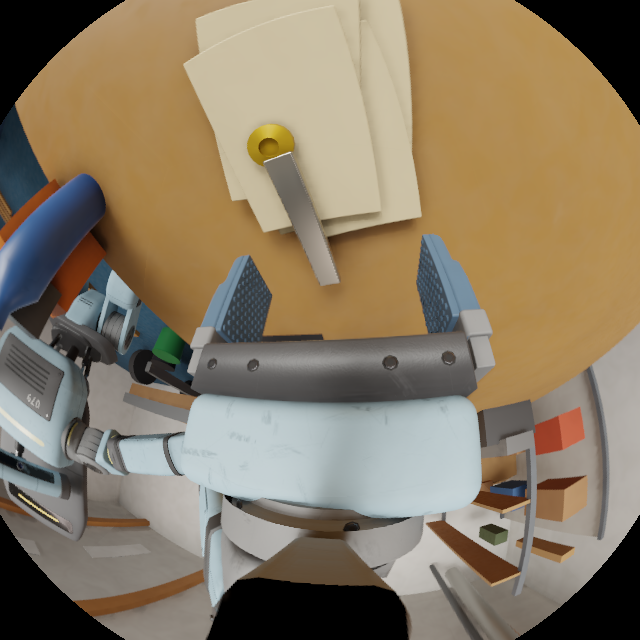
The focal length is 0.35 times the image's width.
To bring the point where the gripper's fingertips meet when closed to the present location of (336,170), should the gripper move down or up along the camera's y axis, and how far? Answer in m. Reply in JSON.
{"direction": "up", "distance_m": 0.072}

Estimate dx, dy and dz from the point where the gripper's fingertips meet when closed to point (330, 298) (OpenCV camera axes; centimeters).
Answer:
(0.3, 0.4, 14.8)

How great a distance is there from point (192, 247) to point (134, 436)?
1.575 ft

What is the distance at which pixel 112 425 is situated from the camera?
3739 millimetres

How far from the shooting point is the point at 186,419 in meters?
1.957

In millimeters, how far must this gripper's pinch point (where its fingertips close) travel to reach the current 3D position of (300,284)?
135

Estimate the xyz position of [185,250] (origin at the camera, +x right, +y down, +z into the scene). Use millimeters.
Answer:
(-154, -79, 218)

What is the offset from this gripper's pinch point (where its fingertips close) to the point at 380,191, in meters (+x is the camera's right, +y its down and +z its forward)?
(0.036, -0.066, 0.020)

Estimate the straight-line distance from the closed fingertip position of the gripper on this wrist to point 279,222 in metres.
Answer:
0.079

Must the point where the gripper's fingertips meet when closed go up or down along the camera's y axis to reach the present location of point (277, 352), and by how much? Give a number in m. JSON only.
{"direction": "down", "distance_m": 0.041}

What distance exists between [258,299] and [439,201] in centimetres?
16.6

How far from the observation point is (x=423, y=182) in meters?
0.144

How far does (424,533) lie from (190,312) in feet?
14.906

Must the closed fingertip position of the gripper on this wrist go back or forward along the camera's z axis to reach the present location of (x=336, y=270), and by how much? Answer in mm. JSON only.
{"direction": "forward", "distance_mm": 76}

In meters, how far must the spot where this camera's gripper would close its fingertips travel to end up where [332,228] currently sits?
0.070

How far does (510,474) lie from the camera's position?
198.3 centimetres

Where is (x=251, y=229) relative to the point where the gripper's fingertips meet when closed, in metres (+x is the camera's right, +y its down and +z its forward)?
(-0.075, -0.056, 0.070)

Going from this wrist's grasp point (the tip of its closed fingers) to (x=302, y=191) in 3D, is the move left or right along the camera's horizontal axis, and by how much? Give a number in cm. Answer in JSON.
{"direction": "left", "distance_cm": 2.2}

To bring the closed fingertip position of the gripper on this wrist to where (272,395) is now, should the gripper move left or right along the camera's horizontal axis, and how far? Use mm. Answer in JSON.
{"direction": "left", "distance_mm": 24}

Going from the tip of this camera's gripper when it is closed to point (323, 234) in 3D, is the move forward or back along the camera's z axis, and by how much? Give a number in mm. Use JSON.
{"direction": "forward", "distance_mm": 44}
